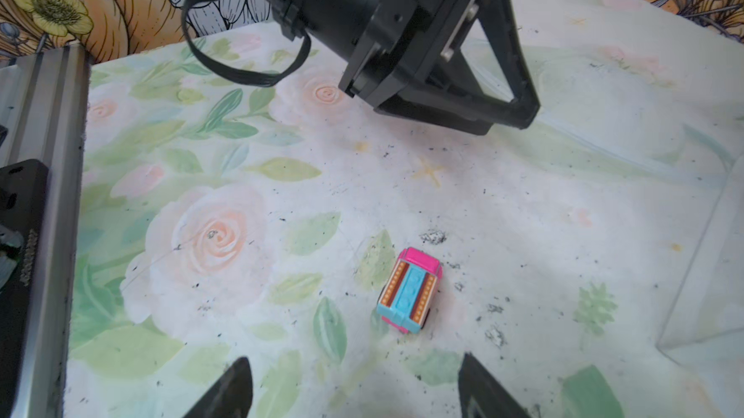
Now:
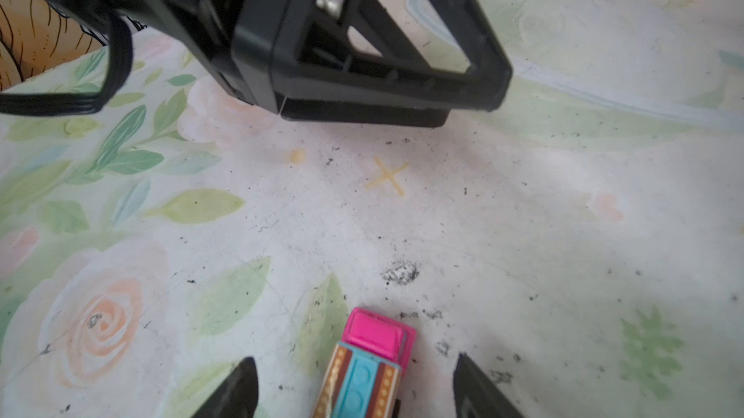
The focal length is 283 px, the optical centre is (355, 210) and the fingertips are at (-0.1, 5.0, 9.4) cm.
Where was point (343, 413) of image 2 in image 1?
[403, 294]
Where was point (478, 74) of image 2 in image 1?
[518, 104]
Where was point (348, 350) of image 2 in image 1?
[406, 263]
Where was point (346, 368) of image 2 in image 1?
[405, 272]
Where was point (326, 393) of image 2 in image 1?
[392, 283]
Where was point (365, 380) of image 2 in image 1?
[417, 280]
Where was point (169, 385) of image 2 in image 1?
[269, 281]
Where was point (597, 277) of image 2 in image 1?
[568, 259]
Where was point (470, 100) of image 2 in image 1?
[510, 119]
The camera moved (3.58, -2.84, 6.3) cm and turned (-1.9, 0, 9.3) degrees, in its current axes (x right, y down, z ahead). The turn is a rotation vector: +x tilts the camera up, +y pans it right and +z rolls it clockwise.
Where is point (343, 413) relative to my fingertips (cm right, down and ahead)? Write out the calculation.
Same point in image 1: (403, 294)
Lens distortion: small
Without the rotation = (403, 294) rotated by (1.9, 0, -9.3) degrees = (415, 275)
Parallax in y = 275 - 413 = -138 px
Pixels from centre = 275 - 210 = 65 px
Depth = (focal length * move down - pixels from centre * move ahead) / parallax = (283 * (-2.84) - 65 * 6.3) / (-138) = (-803.72 - 409.5) / (-138) = -1213.22 / (-138) = 8.8 cm
Right of the camera ≈ -0.4 cm
Down from the camera ≈ 5.9 cm
From the fingertips = (right, down, depth) - fingertips = (-0.4, 5.9, 8.8) - (-0.1, 5.0, 9.4) = (-0.3, 0.9, -0.6) cm
Between the fingers? yes
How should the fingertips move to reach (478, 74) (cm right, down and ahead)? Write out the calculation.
Same point in image 1: (518, 104)
Lens distortion: small, but non-square pixels can throw off triangulation
Estimated depth ≈ 9.9 cm
Right of the camera ≈ 4.3 cm
Down from the camera ≈ -4.5 cm
From the fingertips = (right, down, depth) - fingertips = (4.3, -4.5, 9.9) - (-0.1, 5.0, 9.4) = (4.4, -9.5, 0.5) cm
Between the fingers? no
